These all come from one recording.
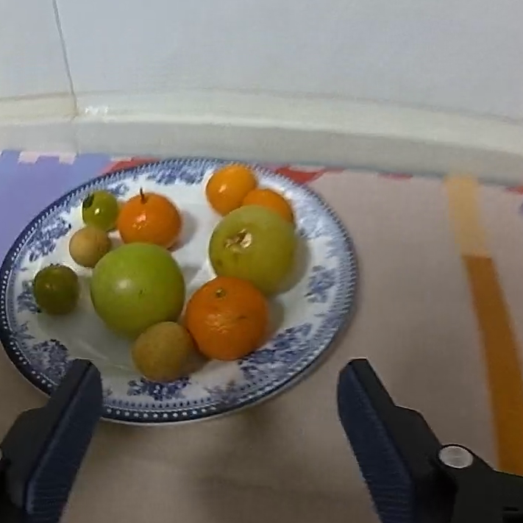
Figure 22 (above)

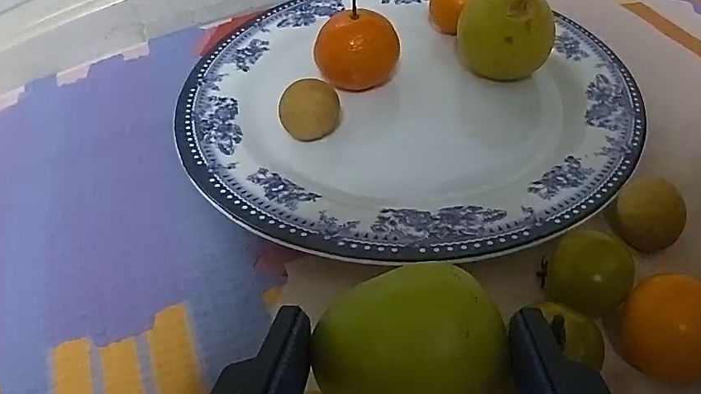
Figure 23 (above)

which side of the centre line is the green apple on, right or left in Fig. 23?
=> right
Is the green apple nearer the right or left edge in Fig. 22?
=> left
